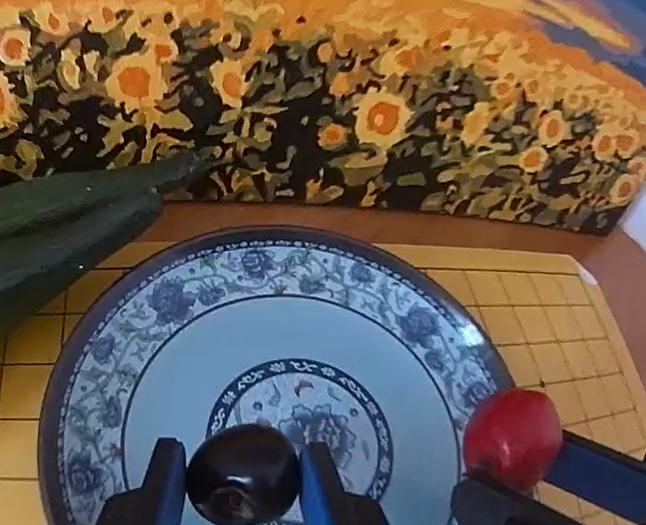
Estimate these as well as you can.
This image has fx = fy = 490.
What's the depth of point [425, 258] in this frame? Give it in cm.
It's roughly 24.4 centimeters from the lens.
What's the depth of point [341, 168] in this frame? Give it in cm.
It's roughly 23.8 centimeters from the lens.
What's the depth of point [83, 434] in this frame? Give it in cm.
It's roughly 13.3 centimeters from the lens.
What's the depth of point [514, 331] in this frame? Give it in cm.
It's roughly 23.0 centimeters from the lens.
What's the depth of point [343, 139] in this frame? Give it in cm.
It's roughly 22.5 centimeters from the lens.
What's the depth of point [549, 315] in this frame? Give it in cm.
It's roughly 24.6 centimeters from the lens.
